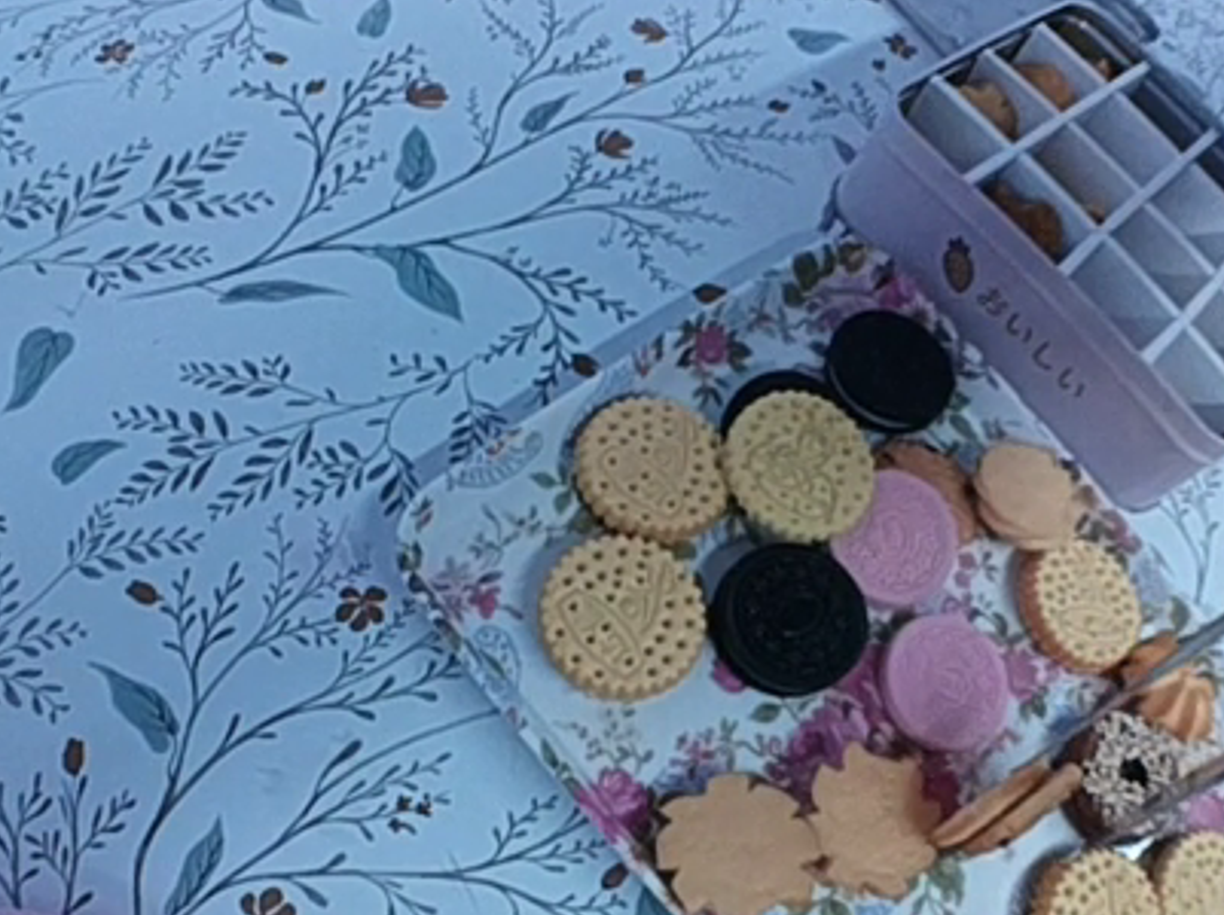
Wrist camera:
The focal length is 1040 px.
Does the pink divided box located at (1149, 346) lie within pixel columns 0 to width / 2?
=> No.
Would the pink divided box located at (1149, 346) slide through a gap that the brown cookie located at (734, 849) only barely fits through?
=> No.
Is the arm less likely to bump nearby things while moving the brown cookie located at (734, 849) than while moving the pink divided box located at (1149, 346)?
=> Yes.
